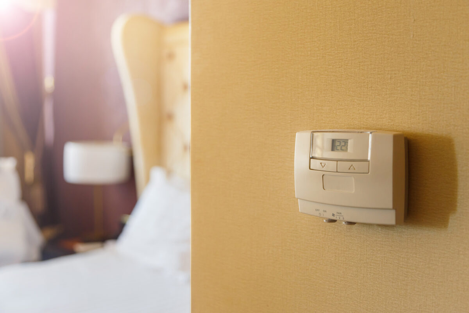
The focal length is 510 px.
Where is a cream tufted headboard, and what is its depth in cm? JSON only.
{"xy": [155, 92], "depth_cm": 269.2}
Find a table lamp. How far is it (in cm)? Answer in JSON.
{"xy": [97, 169], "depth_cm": 274.5}
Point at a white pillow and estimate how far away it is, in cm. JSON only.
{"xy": [160, 224], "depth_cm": 228.8}
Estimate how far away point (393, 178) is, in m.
0.98
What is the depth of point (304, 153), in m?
1.03
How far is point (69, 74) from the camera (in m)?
3.43
